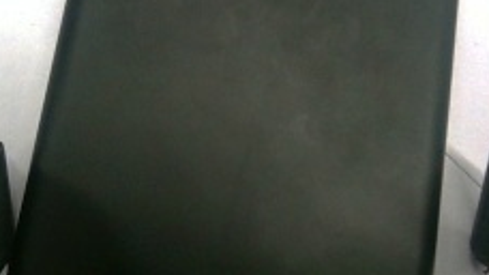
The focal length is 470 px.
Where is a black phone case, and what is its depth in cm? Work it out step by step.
Location: (224, 261)
Edges: (44, 120), (443, 155)
Size in the image = √((443 − 44)² + (155 − 120)²) = 401 px
True size ≈ 7.3 cm
Distance = focal length × true size ÷ size in the image = 470 × 7.3 ÷ 401 = 8.6 cm
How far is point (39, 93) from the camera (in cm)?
9.8
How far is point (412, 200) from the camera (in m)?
0.082
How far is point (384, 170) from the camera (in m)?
0.083
